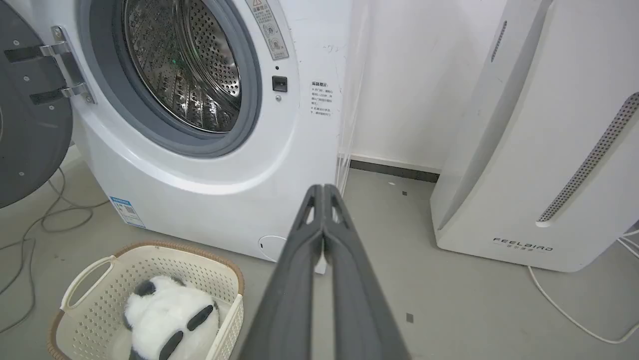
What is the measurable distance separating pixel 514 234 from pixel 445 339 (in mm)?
305

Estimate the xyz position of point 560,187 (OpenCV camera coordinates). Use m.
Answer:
(0.498, 0.019, 0.485)

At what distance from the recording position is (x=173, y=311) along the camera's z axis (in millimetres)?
437

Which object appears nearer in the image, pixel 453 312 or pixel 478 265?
pixel 453 312

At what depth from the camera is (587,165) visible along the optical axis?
444 mm

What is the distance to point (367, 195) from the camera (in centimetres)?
90.4

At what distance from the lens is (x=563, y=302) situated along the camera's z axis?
0.584m

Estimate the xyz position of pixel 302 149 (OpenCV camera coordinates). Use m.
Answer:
(-0.025, -0.047, 0.401)

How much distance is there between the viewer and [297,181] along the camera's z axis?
0.445 meters

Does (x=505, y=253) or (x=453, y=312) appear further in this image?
(x=505, y=253)

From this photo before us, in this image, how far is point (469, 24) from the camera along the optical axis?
64.8 cm

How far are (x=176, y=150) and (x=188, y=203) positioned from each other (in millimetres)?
135

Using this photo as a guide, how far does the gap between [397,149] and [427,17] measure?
423 mm

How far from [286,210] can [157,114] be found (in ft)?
1.189

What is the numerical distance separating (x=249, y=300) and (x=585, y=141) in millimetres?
756

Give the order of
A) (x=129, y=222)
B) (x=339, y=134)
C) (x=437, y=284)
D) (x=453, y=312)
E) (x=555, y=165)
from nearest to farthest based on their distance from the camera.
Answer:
(x=339, y=134)
(x=555, y=165)
(x=453, y=312)
(x=437, y=284)
(x=129, y=222)

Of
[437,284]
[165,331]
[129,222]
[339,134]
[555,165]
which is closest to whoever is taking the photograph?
[339,134]

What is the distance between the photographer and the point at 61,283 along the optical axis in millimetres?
595

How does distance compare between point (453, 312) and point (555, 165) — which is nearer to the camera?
point (555, 165)

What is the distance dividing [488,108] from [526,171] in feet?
0.488

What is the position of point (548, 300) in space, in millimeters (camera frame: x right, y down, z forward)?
(581, 309, 590)

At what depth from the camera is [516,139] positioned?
45.3cm

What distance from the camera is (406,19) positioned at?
0.680 meters
